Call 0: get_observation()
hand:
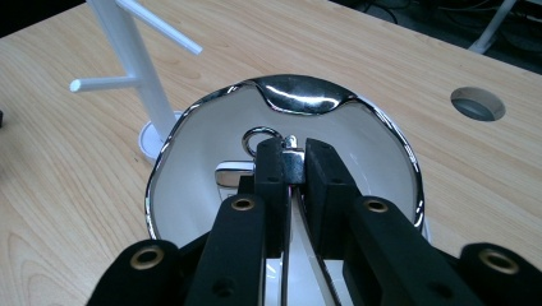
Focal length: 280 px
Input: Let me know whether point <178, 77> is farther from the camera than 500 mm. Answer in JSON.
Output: {"value": false}
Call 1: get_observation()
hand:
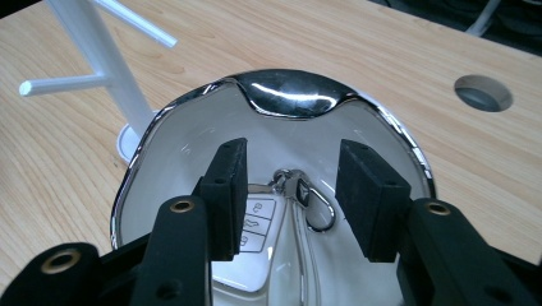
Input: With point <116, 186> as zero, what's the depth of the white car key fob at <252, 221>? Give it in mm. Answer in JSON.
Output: {"value_mm": -64}
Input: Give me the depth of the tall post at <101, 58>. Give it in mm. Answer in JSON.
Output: {"value_mm": 160}
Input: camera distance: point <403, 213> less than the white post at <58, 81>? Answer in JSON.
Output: {"value": true}
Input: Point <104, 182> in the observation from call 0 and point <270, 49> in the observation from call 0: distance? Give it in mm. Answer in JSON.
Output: {"value_mm": 239}
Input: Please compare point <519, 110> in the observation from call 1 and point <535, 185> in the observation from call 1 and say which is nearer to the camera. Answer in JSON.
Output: {"value": "point <535, 185> in the observation from call 1"}
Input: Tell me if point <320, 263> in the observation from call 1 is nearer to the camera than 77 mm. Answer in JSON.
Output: {"value": false}
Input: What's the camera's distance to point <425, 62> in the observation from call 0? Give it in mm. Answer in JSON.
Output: {"value_mm": 320}
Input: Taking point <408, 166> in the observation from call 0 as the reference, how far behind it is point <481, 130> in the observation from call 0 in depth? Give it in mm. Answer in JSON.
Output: {"value_mm": 134}
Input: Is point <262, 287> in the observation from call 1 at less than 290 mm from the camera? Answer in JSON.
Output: {"value": true}
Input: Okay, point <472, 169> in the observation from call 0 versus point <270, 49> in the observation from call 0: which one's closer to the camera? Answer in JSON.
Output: {"value": "point <472, 169> in the observation from call 0"}
